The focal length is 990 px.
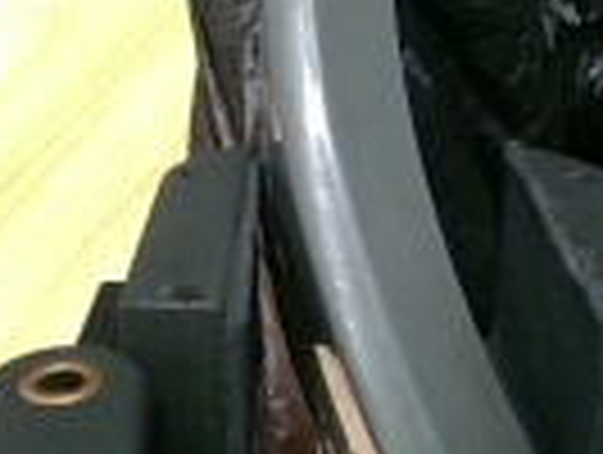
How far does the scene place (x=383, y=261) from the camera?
3.32 inches

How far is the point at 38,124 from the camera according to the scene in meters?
0.407

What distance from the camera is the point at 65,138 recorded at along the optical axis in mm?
404

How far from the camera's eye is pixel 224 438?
0.078 metres

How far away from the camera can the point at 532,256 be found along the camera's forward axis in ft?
0.299

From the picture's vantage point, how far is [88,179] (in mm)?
396

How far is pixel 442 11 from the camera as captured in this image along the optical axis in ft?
0.440

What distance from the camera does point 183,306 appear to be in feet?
0.250

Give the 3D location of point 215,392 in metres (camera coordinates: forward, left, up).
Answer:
(0.077, 0.007, -0.013)

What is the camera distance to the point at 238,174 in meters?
0.096
